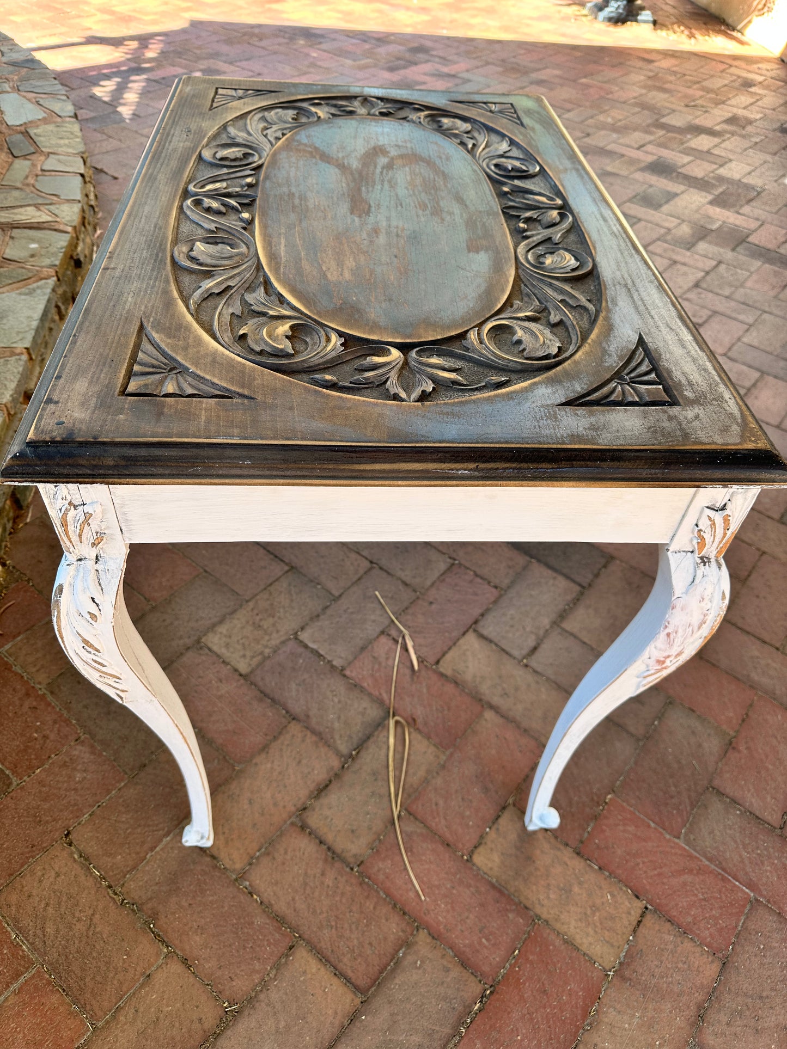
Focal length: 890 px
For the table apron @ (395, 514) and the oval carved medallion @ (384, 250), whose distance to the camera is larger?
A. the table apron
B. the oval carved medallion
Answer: B
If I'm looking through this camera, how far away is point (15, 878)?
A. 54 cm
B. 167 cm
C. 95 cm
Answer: C
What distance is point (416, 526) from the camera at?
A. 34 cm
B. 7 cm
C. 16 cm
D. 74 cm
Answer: D
